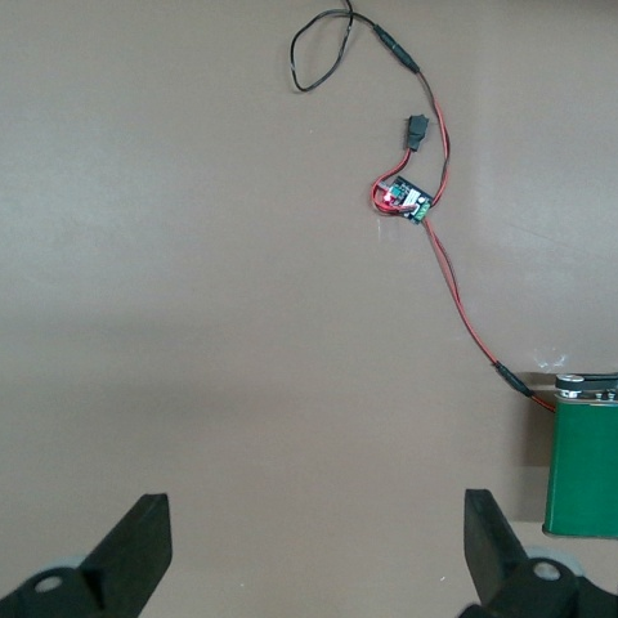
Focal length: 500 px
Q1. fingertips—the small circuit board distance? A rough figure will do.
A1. I'd put it at 45 centimeters.

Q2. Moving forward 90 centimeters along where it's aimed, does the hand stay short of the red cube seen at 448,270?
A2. I don't see the red cube anywhere in the frame.

